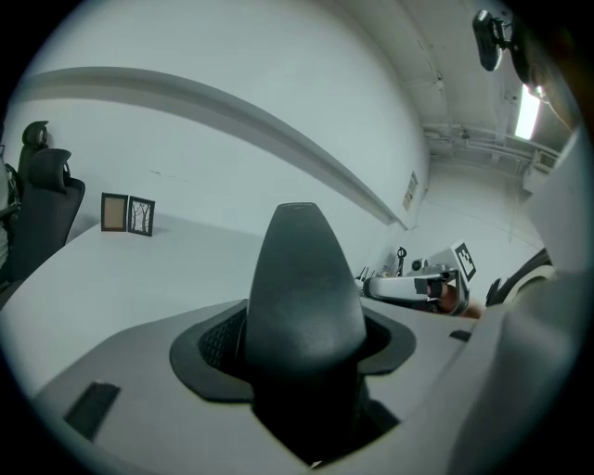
The spot at pixel 349,224 farther than the spot at pixel 212,167 by? Reply in plain English.
The range offset of the spot at pixel 349,224 beyond the spot at pixel 212,167 is 0.720 m.
Which is the more faraway one, the spot at pixel 356,263 or the spot at pixel 334,226? Reply in plain English.
For the spot at pixel 356,263 versus the spot at pixel 334,226, the deeper object is the spot at pixel 356,263.
I'm trying to figure out if the spot at pixel 257,162 or the spot at pixel 316,178 is closer to the camera. Which? Reply in plain English.
Between the spot at pixel 257,162 and the spot at pixel 316,178, the lens is nearest to the spot at pixel 257,162.
What's the distance to the spot at pixel 287,189 from the camera position? Reply in plain English.
The spot at pixel 287,189 appears at a camera distance of 0.912 m.
In three-dimensional space, how far apart are the spot at pixel 257,162 and the spot at pixel 334,226? Reply in plain English.
The distance of the spot at pixel 257,162 from the spot at pixel 334,226 is about 0.850 m.
Can you measure the spot at pixel 287,189 to the spot at pixel 212,167? Reply in plain English.
The distance from the spot at pixel 287,189 to the spot at pixel 212,167 is 0.480 m.
how far is the spot at pixel 316,178 from the spot at pixel 356,263 in real life
Reply in plain English.
The Euclidean distance from the spot at pixel 356,263 to the spot at pixel 316,178 measures 1.258 m.
